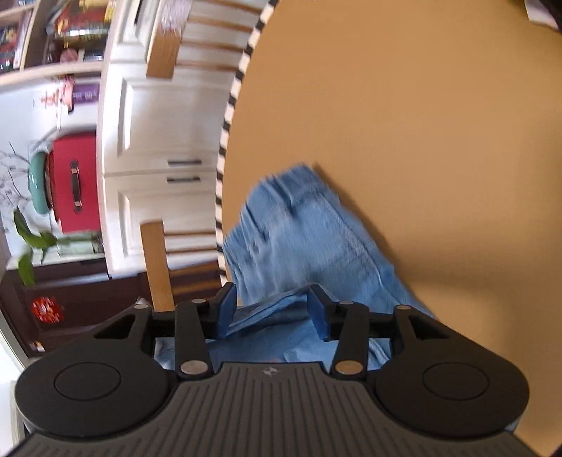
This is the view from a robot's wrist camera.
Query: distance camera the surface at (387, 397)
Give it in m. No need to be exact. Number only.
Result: 0.05
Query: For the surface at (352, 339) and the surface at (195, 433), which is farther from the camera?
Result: surface at (352, 339)
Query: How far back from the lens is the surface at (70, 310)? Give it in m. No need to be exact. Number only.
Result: 1.33
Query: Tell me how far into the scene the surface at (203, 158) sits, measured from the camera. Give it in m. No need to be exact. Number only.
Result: 0.99
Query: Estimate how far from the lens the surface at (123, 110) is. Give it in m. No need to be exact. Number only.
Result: 0.74
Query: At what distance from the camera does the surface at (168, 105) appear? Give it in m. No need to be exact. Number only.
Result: 0.82
